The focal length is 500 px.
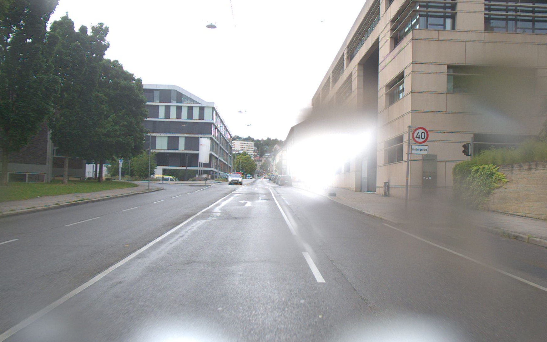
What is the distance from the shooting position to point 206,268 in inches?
316

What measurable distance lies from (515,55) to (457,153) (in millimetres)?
7500

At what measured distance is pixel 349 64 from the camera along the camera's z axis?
59011 millimetres

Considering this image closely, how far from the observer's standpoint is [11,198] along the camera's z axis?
2326 centimetres

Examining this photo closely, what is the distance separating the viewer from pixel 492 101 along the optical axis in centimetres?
3245

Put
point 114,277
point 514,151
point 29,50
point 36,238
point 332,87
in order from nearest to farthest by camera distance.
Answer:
point 114,277
point 36,238
point 514,151
point 29,50
point 332,87

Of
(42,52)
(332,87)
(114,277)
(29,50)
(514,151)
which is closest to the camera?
(114,277)

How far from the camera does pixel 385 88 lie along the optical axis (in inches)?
1562

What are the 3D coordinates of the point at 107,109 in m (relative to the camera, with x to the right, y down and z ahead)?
(-16.34, -5.78, 49.67)

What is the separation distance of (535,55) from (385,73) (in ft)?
35.7

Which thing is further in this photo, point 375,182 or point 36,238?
point 375,182

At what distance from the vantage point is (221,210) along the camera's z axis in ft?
68.6

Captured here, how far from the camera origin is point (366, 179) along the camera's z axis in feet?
157

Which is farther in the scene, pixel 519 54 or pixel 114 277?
pixel 519 54

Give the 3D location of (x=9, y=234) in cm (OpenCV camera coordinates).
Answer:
(-627, 144, 1206)

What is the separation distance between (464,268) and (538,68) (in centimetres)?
2896

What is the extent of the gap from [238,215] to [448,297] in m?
12.2

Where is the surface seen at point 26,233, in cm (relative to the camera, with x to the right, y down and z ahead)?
(-616, 148, 1265)

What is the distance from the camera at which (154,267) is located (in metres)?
8.14

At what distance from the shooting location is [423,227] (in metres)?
16.1

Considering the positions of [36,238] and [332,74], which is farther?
[332,74]

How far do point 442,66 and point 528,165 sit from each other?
48.0 ft

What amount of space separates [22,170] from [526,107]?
41.8 m
